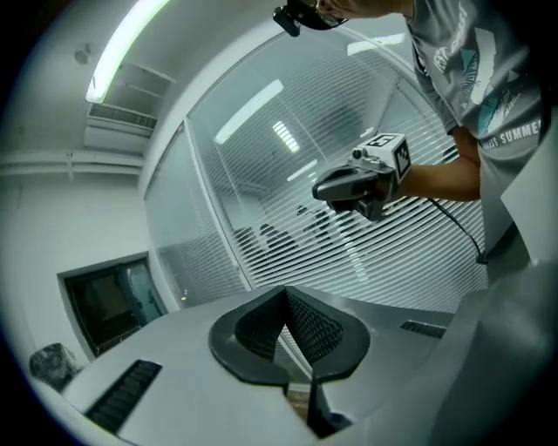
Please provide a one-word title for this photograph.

Gripper

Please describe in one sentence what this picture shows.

A wide-angle view from a gripper with dark, textured fingers shows a white room with ceiling lights and glass panels with blinds, while a person in a grey printed T-shirt holds a handheld device with a cable on the right.

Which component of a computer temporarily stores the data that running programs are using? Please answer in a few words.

Random-access memory (RAM)

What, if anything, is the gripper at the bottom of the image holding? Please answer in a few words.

Nothing that can be seen

how far apart the blinds at [288, 253] and the spot at [300, 141]

~17.8 in.

